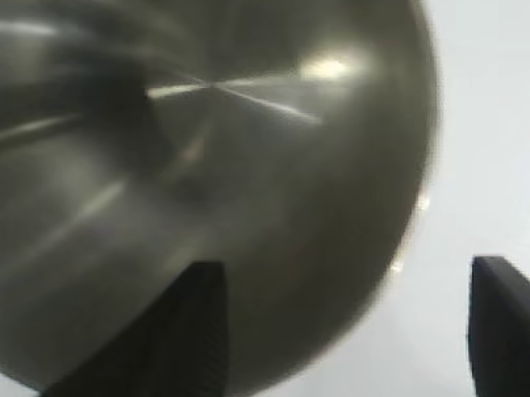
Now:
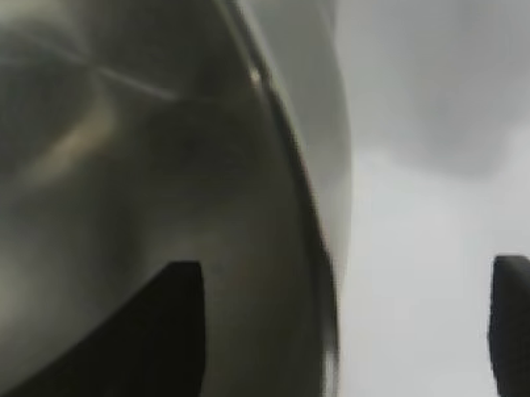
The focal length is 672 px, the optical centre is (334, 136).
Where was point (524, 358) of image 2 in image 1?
on the gripper
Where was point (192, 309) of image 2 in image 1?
on the gripper
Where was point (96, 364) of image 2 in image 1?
on the gripper
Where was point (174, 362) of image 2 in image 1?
on the gripper
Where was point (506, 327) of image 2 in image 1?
on the gripper
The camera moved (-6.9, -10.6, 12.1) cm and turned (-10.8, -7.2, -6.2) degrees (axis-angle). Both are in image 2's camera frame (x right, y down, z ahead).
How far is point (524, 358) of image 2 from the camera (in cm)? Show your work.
Same point in image 1: it moves with the camera, so can't triangulate
Depth by eye ≈ 10.4 cm
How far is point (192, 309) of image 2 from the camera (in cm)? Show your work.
Same point in image 1: it moves with the camera, so can't triangulate
Depth by eye ≈ 11.0 cm
